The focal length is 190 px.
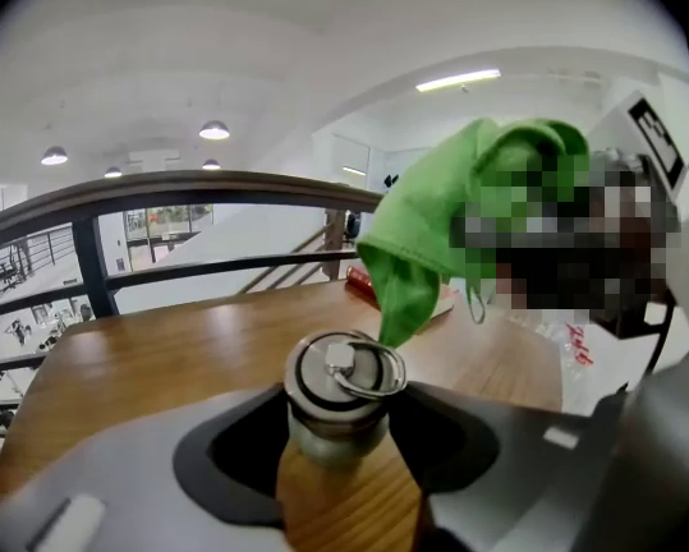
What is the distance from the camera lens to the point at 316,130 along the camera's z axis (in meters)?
2.695

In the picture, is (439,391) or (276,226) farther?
(276,226)

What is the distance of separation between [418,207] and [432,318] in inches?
15.23

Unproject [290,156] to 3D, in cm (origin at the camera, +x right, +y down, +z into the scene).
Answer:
(-100.0, -232.0, 329.5)

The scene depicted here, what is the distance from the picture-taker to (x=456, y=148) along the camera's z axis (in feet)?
0.268

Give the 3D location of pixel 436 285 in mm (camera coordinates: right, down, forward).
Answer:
(50, 5, 98)

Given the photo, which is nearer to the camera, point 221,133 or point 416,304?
point 416,304

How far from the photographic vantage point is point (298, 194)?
0.500 m

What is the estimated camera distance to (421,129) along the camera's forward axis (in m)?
2.943

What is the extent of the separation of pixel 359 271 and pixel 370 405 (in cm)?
46.7

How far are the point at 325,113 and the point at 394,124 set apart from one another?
6.027ft

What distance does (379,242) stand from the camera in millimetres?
93

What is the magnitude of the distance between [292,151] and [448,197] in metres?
4.034

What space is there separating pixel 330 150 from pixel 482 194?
3.706m

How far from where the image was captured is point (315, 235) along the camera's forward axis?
2.189 metres

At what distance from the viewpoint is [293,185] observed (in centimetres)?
48.2

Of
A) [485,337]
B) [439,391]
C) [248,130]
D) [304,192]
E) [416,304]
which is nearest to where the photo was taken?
[439,391]

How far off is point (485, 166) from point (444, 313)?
43.4 cm

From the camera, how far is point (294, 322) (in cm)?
33.8

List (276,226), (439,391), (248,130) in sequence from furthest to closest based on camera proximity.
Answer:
(248,130)
(276,226)
(439,391)

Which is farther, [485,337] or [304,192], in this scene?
[304,192]

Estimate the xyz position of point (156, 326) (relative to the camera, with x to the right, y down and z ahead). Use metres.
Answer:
(-0.343, 0.087, 0.251)

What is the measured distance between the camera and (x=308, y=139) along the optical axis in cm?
275.4
